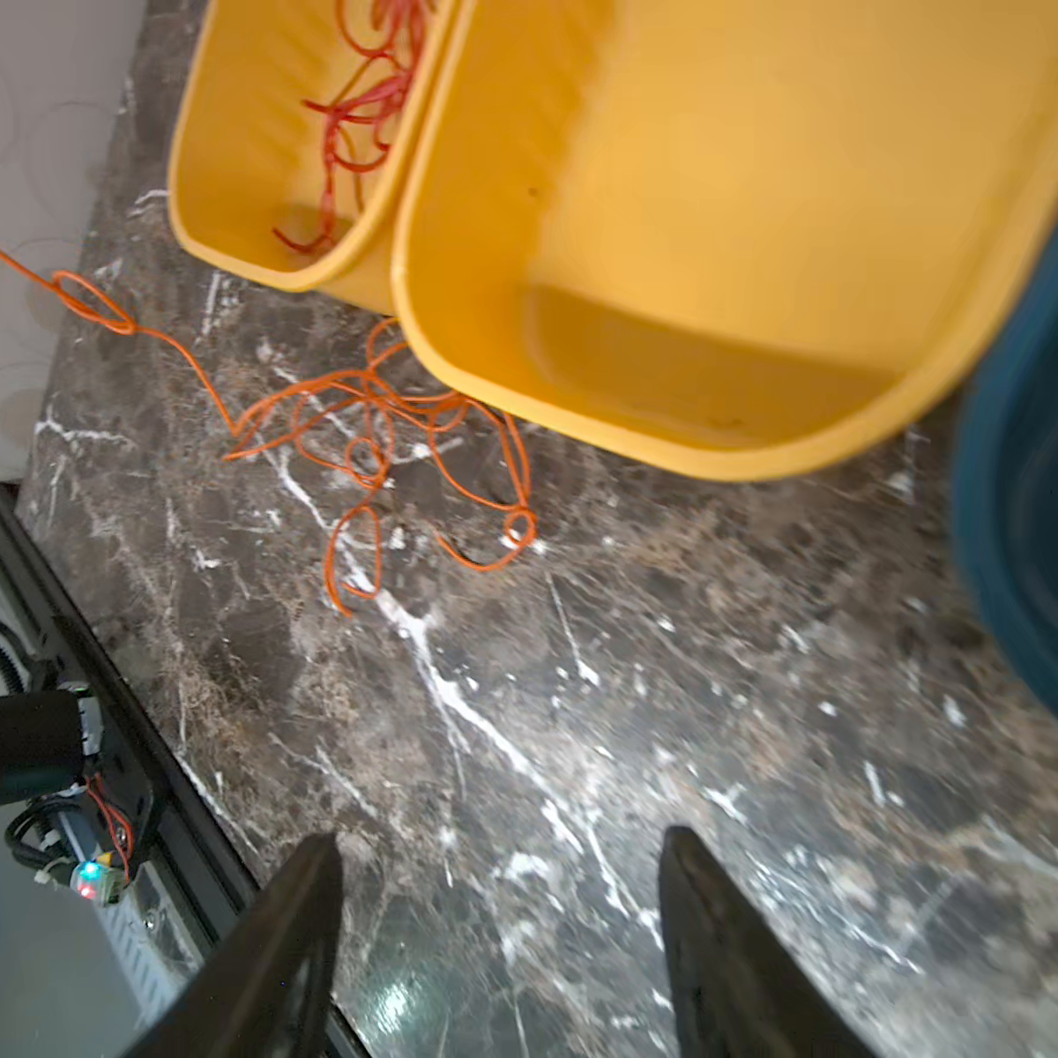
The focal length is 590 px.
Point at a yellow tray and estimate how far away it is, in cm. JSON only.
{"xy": [732, 207], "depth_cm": 19.5}
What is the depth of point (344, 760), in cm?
27.9
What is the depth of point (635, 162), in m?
0.215
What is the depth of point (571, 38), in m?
0.212
